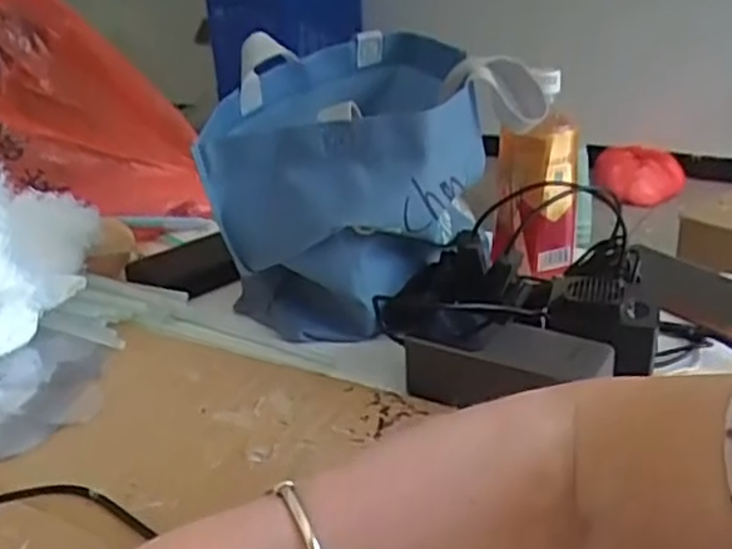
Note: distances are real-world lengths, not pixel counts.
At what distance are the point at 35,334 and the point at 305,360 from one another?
0.223m

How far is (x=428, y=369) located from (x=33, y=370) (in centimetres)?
29.9

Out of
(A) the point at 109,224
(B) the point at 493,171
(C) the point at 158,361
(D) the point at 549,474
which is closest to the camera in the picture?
(D) the point at 549,474

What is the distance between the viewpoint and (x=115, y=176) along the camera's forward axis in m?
0.905

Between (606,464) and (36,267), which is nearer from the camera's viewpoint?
(606,464)

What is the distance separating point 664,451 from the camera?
0.997 feet

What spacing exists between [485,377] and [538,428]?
189mm

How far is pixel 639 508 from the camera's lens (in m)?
0.303

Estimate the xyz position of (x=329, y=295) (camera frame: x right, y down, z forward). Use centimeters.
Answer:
(-2.9, 1.6, 60.6)

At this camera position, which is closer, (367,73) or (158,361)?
(158,361)

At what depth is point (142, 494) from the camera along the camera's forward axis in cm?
44.7

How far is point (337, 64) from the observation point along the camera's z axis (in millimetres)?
664

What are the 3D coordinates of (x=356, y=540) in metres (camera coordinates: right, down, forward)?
(-0.004, 0.101, 0.291)

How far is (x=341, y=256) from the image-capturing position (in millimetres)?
583

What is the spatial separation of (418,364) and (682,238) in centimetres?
178.0

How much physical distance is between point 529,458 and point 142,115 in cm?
82.8

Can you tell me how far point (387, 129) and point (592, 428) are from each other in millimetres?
280

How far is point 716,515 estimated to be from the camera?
0.973ft

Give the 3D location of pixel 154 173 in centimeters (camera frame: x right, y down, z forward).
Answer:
(-25.4, -12.1, 91.6)

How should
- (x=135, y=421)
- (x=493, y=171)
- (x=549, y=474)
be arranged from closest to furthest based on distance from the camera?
(x=549, y=474) < (x=135, y=421) < (x=493, y=171)

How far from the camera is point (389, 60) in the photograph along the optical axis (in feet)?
2.247

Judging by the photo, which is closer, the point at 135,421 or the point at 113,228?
the point at 135,421

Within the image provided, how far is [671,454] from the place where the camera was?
30.3cm
